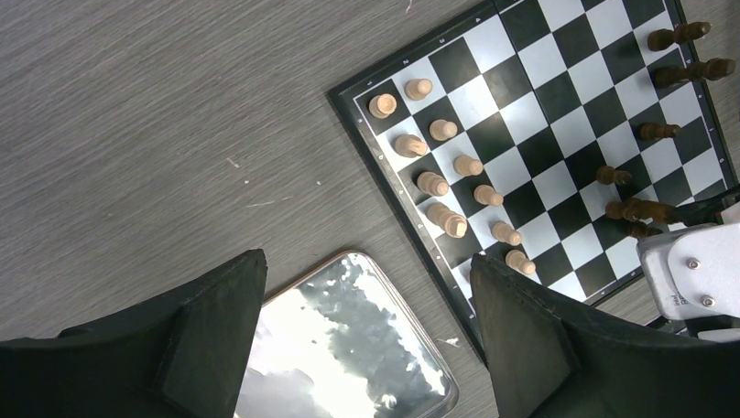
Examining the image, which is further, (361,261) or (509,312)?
(361,261)

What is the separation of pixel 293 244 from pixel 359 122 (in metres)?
0.112

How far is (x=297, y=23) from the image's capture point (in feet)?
0.964

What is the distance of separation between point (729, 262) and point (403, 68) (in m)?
0.225

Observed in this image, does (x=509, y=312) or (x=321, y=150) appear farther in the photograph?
(x=321, y=150)

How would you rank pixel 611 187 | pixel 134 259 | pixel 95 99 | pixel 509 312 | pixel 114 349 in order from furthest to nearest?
1. pixel 611 187
2. pixel 134 259
3. pixel 95 99
4. pixel 509 312
5. pixel 114 349

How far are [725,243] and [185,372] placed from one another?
0.766 feet

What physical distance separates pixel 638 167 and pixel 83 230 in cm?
45.4

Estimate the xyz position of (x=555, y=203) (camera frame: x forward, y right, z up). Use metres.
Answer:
(0.331, 0.156, 0.005)

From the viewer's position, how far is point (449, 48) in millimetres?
297

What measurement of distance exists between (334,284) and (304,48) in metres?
0.189

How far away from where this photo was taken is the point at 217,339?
0.339ft

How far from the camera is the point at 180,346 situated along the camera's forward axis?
8.3cm

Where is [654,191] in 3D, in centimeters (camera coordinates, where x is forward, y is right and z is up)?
(34.3, 25.0, 1.5)

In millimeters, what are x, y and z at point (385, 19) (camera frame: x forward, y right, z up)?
(302, 12, 145)

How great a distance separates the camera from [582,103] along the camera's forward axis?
1.045 ft

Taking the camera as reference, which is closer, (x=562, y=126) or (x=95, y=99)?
(x=95, y=99)

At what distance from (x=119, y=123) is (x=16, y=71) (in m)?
0.072

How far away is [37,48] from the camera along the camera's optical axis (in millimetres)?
274

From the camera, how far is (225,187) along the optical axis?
309mm

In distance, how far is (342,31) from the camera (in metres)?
0.299

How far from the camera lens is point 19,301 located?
0.303 meters

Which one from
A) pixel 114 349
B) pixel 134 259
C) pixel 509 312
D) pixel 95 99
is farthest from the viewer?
pixel 134 259
